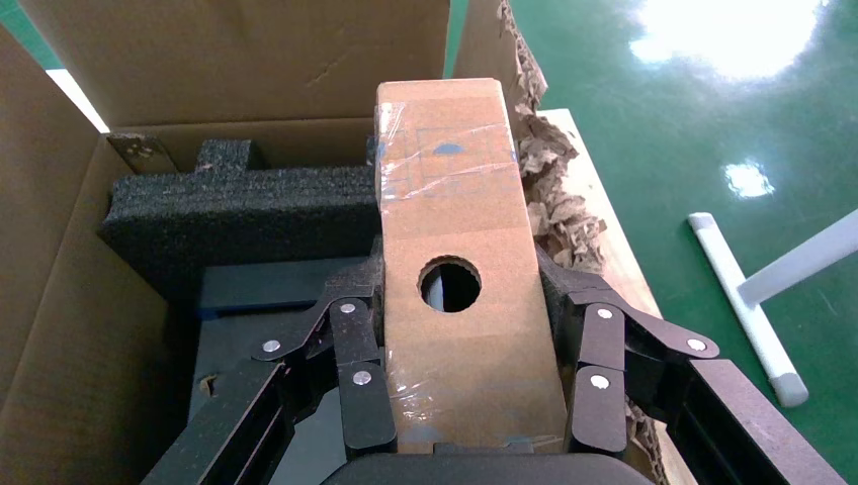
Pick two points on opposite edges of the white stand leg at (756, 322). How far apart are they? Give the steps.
Real span ≈ 45.5 cm
Opposite edges: (701, 213), (798, 405)
Span in pixels = √((798 - 701)² + (405 - 213)²) = 215 px
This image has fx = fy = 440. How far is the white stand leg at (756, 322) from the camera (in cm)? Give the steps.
Depth = focal length × real span / span in pixels = 440 × 45.5 / 215 = 93.1 cm
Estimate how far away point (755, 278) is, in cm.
95.3
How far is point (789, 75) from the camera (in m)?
1.39
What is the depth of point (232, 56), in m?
0.31
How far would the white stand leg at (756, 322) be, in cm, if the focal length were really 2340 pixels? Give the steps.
Depth = focal length × real span / span in pixels = 2340 × 45.5 / 215 = 495.2 cm
